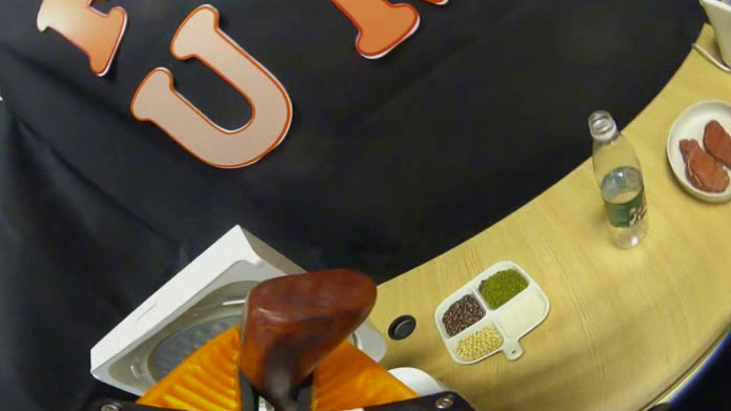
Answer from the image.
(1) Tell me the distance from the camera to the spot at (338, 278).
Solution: 89 mm.
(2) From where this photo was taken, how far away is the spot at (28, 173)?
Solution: 559 mm.
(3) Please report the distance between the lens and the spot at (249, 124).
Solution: 600 mm.
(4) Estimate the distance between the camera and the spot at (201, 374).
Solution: 91 mm.
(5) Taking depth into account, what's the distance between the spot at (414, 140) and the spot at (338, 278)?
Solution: 538 mm.
